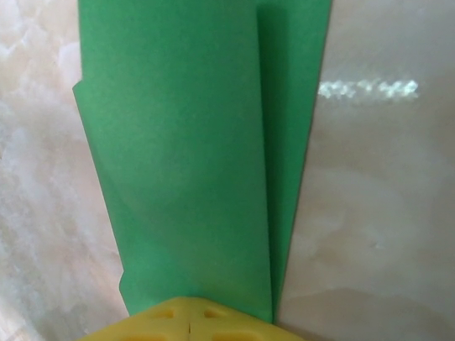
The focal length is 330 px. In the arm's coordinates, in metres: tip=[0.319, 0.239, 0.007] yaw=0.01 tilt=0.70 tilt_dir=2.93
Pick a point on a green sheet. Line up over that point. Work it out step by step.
Green sheet: at (168, 93)
Spot straight below the gripper: (195, 309)
Error right in the picture ≈ -0.008 m
Error up in the picture ≈ 0.059 m
Picture right, in the arm's axes = (cos(yaw), sin(yaw)) = (cos(0.01), sin(0.01)) = (1.000, 0.010)
Picture up, in the arm's axes = (-sin(yaw), cos(yaw)) = (-0.010, 1.000)
Move = error right × picture right + error up × picture up = -0.008 × (1.000, 0.010) + 0.059 × (-0.010, 1.000) = (-0.009, 0.059) m
Target = tip + move = (0.319, 0.239) + (-0.009, 0.059) = (0.310, 0.298) m
Length of the move = √((-0.009)² + 0.059²) = 0.060 m
Lined up already (within 0.02 m)? 0.060 ≥ 0.02, so no
